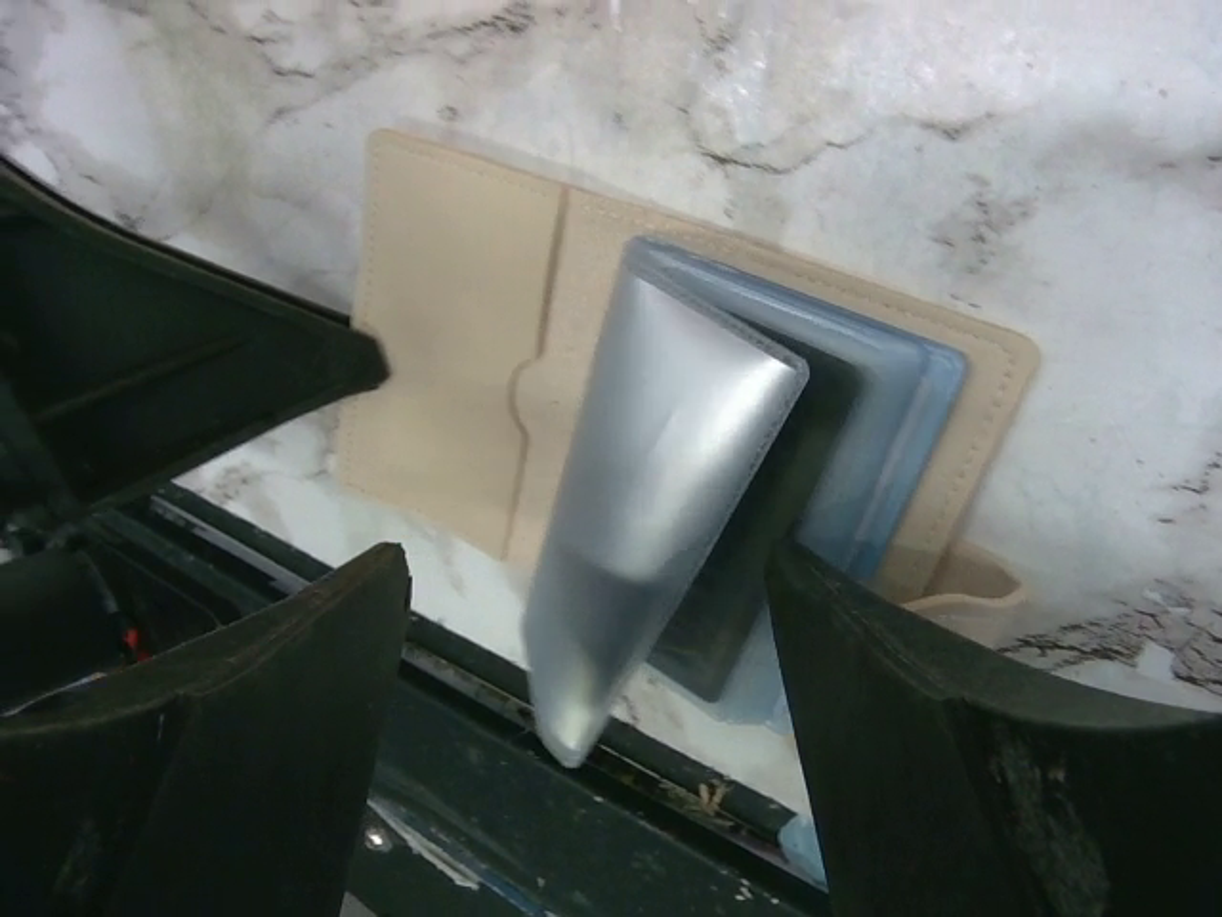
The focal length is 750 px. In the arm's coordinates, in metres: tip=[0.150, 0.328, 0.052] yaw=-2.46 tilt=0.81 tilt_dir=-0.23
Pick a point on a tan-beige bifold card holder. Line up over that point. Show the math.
Tan-beige bifold card holder: pixel (489, 262)
Spot straight below the gripper: (602, 551)
Error right in the picture ≈ -0.047 m
Error up in the picture ≈ 0.058 m
Picture right, in the arm's axes = (cos(yaw), sin(yaw)) = (cos(-2.46), sin(-2.46)) = (-0.777, -0.630)
Picture up, in the arm's axes = (-sin(yaw), cos(yaw)) = (0.630, -0.777)
Move = error right × picture right + error up × picture up = -0.047 × (-0.777, -0.630) + 0.058 × (0.630, -0.777) = (0.073, -0.015) m
Target = tip + move = (0.150, 0.328) + (0.073, -0.015) = (0.223, 0.313) m
Distance to move = √(0.073² + (-0.015)²) = 0.075 m
Already lined up (within 0.02 m)? 0.075 ≥ 0.02, so no
